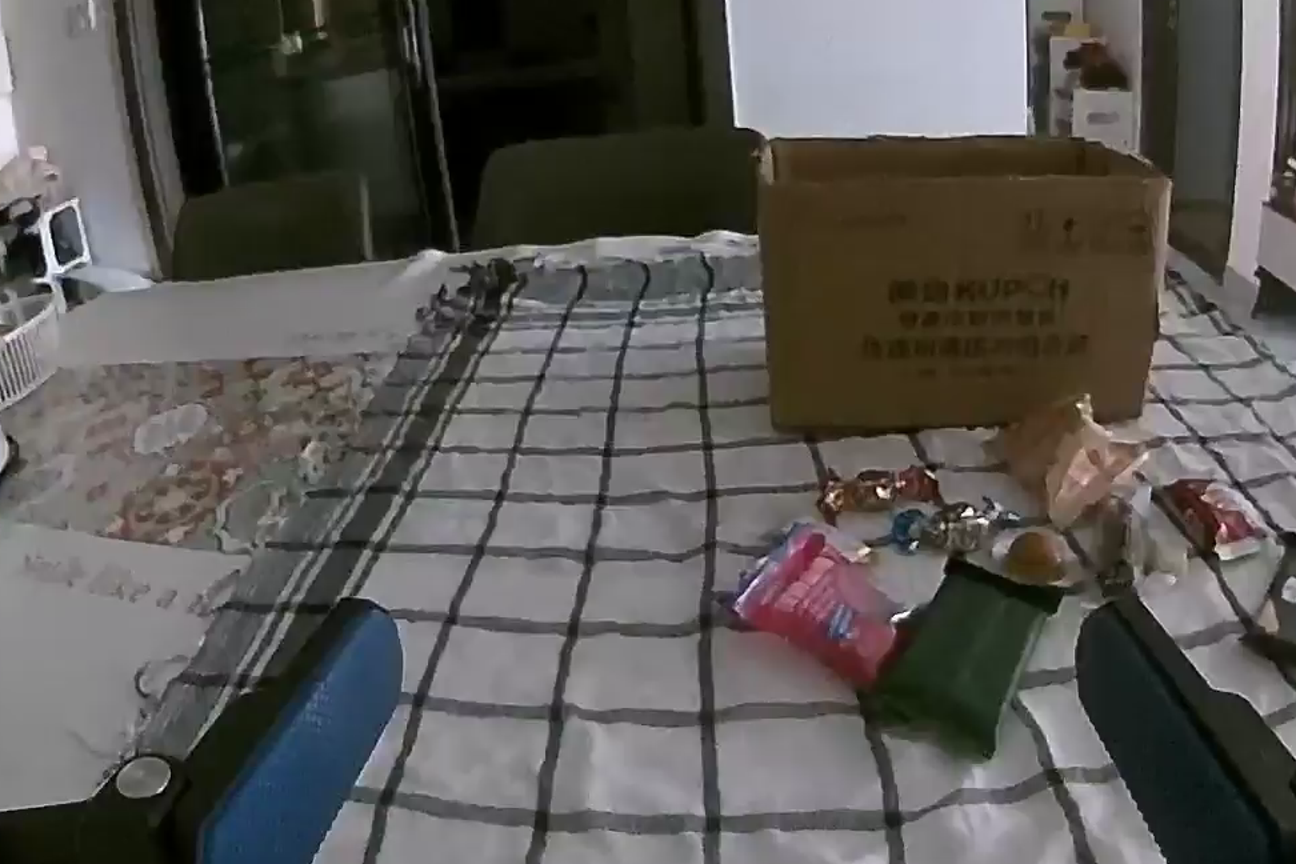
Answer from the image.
If someone blew on the red packet at <1216, 514> from the side facing the middle of the photo, which way would it drift in the image, right or left?
(a) right
(b) left
a
Would it be wrong to deny that the dark green packet at <970, 654> is to the right of the red packet at <1216, 514>, from the camera's perspective?
(a) yes
(b) no
b
